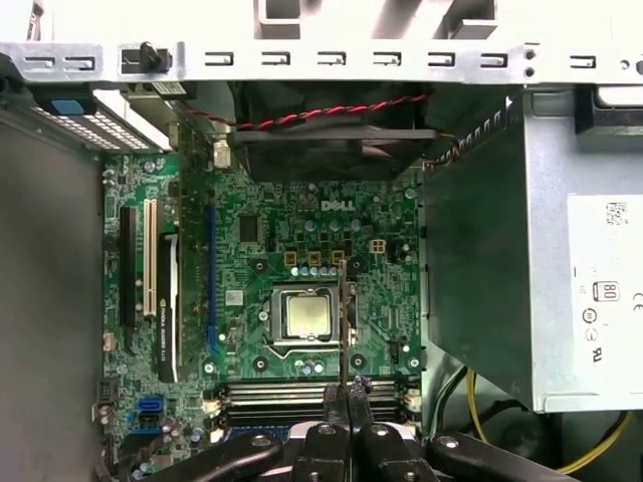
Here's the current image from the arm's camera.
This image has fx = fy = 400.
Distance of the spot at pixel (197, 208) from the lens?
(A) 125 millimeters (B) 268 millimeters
(B)

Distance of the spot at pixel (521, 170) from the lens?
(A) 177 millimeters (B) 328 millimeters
(A)

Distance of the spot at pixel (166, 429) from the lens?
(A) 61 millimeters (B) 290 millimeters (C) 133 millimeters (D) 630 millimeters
(B)

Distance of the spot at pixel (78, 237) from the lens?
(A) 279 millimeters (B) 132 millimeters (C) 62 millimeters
(A)

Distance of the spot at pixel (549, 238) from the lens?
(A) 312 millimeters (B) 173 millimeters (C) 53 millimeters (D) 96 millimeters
(B)

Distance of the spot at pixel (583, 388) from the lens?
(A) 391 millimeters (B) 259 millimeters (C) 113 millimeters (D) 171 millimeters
(D)

